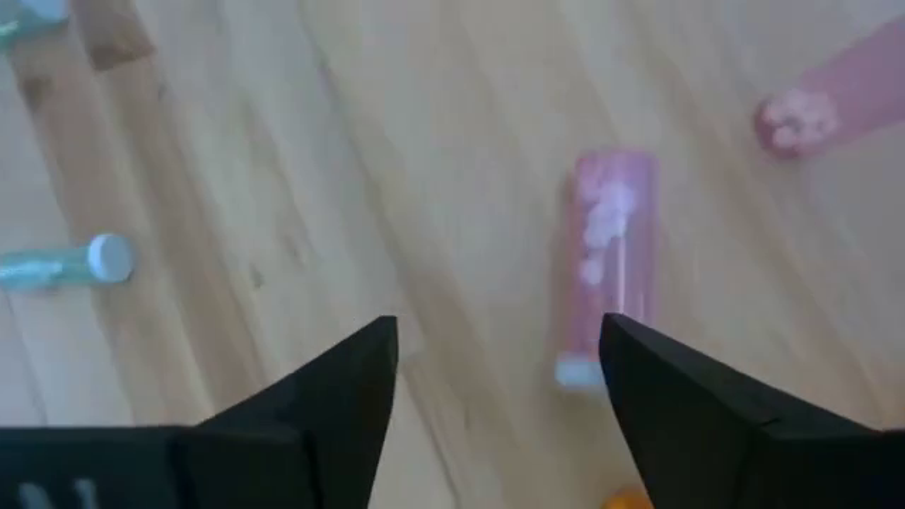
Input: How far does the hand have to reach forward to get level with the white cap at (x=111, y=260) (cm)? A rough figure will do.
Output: 14 cm
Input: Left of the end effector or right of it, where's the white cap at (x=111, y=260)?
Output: left
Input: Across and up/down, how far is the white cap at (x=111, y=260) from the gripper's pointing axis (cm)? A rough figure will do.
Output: 21 cm left, 4 cm down
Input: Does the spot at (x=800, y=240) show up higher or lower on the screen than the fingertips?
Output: higher
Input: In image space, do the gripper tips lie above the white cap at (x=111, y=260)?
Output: no
